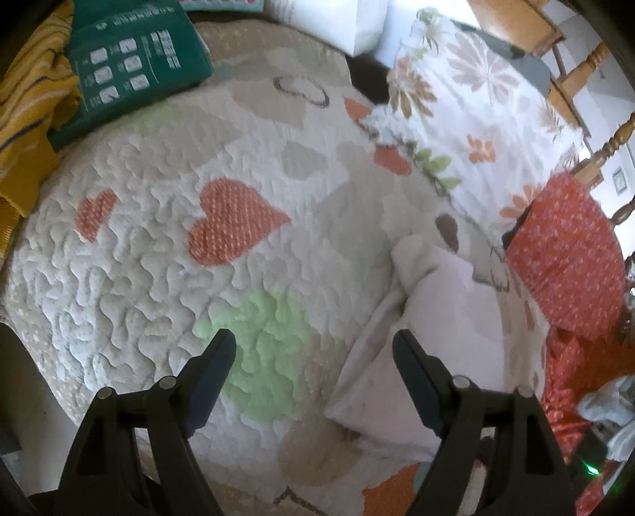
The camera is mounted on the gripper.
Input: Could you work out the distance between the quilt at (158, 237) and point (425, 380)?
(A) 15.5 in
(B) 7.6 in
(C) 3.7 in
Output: B
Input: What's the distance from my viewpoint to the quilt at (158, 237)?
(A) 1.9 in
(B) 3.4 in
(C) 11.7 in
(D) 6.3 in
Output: D
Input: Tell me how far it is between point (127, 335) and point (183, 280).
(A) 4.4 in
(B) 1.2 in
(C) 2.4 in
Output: C
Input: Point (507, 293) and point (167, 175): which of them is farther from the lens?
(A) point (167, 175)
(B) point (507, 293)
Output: B
